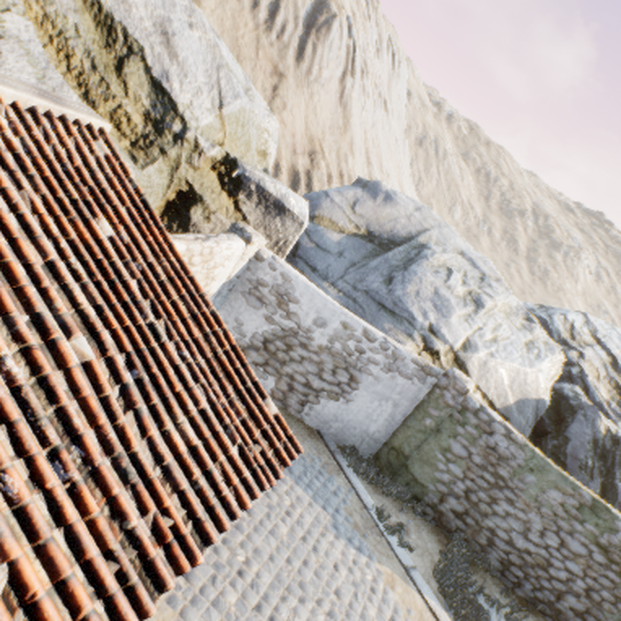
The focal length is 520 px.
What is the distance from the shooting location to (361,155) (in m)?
38.9

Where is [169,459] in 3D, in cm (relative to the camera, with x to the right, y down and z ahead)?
(-102, 109, 369)

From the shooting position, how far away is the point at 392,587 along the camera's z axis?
9533 mm

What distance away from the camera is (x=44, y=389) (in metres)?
3.20

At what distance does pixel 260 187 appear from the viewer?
12.8m

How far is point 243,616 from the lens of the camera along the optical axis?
276 inches

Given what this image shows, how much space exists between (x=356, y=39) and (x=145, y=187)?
37.0 meters

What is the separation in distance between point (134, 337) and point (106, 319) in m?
0.27

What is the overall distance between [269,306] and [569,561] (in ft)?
29.3

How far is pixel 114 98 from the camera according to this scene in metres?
11.3

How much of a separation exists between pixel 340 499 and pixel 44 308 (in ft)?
28.8

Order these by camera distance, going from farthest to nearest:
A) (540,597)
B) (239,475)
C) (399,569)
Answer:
1. (540,597)
2. (399,569)
3. (239,475)

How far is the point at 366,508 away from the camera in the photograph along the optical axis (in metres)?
11.3

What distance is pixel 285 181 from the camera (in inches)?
1209

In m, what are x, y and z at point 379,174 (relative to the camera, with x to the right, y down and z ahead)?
(5.40, -10.62, 41.97)

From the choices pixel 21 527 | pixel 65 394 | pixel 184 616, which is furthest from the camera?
pixel 184 616

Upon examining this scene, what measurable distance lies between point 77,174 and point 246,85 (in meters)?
12.4

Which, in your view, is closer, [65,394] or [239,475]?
[65,394]

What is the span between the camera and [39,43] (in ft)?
31.1

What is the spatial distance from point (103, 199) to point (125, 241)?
1.76 ft

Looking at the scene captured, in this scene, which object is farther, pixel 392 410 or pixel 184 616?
pixel 392 410

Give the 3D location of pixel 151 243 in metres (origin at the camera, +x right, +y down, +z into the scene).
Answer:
(-1.61, -0.67, 5.25)

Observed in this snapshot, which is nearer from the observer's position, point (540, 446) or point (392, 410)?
point (392, 410)
